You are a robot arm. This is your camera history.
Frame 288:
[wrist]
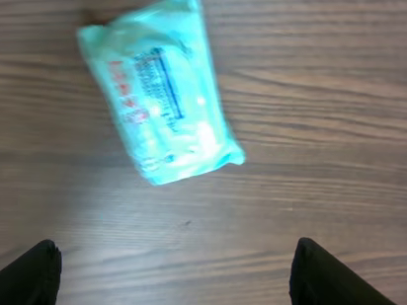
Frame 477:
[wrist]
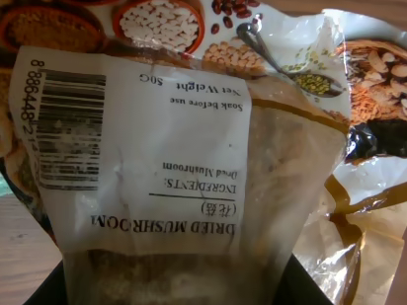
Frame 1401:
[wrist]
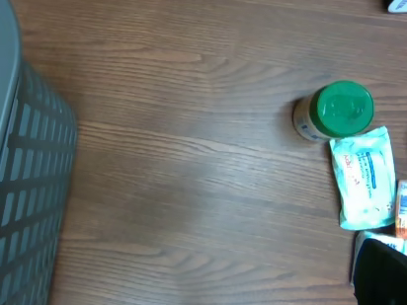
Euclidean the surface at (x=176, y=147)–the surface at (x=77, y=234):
189 mm
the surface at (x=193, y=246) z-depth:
455 mm
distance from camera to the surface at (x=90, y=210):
449 mm
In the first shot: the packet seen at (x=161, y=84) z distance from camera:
196 mm
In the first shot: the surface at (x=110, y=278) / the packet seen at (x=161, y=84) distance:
198 mm
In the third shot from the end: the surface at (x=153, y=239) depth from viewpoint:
282 mm
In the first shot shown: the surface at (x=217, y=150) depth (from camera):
228 mm
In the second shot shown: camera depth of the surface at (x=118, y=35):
175 mm
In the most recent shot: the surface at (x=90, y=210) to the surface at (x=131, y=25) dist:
279 mm
